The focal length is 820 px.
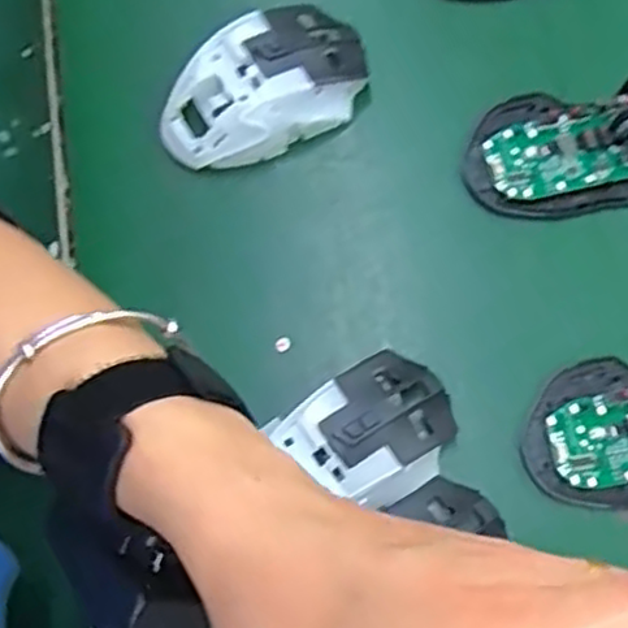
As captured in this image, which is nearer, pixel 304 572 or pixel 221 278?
pixel 304 572

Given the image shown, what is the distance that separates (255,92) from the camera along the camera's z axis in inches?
17.27

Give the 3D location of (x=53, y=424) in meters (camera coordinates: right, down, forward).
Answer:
(-0.076, 0.034, 0.258)

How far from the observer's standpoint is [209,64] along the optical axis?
0.448 m

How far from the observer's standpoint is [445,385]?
409 millimetres

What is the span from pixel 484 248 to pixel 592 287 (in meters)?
0.062

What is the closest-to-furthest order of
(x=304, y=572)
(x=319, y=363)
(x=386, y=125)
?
(x=304, y=572) < (x=319, y=363) < (x=386, y=125)

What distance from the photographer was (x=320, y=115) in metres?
0.451

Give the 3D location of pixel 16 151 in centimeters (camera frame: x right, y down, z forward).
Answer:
(-15.7, -8.7, 47.7)

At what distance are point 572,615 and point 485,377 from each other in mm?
239

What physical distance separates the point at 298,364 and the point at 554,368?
132 millimetres

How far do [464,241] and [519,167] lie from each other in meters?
0.052

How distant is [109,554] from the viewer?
0.887 ft

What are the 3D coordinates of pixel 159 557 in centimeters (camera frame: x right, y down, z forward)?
(-4.8, 7.7, 26.6)

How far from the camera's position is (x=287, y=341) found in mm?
424

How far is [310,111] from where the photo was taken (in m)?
0.445

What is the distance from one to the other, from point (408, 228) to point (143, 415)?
22.9 centimetres

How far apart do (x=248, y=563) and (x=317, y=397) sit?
172 mm

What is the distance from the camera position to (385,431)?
373 millimetres

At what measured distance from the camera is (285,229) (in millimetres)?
447

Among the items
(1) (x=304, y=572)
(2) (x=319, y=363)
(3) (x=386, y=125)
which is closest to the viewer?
(1) (x=304, y=572)
